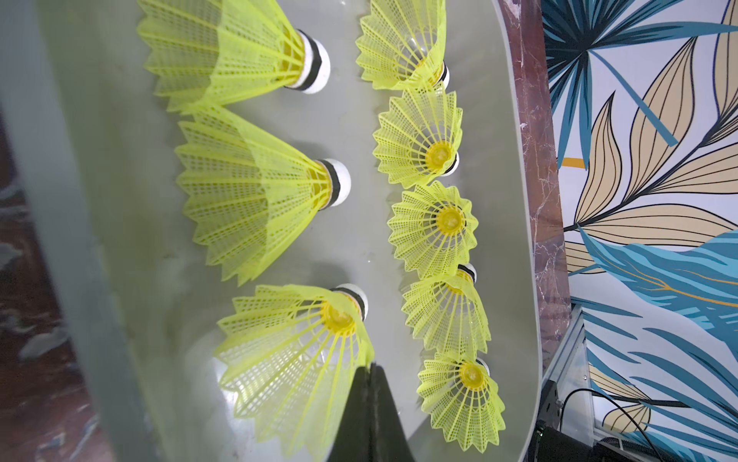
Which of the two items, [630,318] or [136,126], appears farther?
[630,318]

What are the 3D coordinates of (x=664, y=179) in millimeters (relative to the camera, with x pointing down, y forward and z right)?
(-76, 415, 477)

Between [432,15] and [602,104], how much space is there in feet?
1.550

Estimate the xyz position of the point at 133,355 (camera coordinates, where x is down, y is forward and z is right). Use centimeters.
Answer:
(2.9, 6.4, -5.8)

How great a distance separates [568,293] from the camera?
501 mm

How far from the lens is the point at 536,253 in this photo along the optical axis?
1.314 feet

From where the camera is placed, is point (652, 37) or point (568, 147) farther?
point (568, 147)

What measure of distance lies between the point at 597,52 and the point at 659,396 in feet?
2.002

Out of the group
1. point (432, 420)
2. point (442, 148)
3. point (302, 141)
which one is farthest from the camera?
point (432, 420)

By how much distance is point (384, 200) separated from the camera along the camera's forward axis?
0.195 meters

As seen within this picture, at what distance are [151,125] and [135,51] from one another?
27 mm

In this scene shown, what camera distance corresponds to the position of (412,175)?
0.188m

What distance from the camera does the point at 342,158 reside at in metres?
0.171

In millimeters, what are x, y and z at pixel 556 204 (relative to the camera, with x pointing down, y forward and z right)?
(-43, 462, 338)

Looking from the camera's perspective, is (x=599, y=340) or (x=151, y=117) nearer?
(x=151, y=117)

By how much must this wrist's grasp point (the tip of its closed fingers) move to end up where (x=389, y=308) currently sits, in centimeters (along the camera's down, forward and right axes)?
(0.6, 10.2, 1.7)

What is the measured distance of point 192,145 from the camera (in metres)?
0.112

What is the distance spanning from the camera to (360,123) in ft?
0.594

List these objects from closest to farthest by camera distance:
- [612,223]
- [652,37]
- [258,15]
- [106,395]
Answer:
[106,395] → [258,15] → [652,37] → [612,223]

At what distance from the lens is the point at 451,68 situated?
0.734ft

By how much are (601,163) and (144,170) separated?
635mm

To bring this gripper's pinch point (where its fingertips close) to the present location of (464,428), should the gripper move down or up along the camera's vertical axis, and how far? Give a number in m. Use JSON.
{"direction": "down", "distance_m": 0.097}

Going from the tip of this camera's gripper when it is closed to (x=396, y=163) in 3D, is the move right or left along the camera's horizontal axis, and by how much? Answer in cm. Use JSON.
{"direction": "right", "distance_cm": 2.1}

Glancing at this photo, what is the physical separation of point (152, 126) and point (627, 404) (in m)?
0.863

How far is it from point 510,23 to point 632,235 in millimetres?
407

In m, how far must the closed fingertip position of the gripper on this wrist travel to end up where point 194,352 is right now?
0.082

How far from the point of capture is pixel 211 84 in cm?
8.9
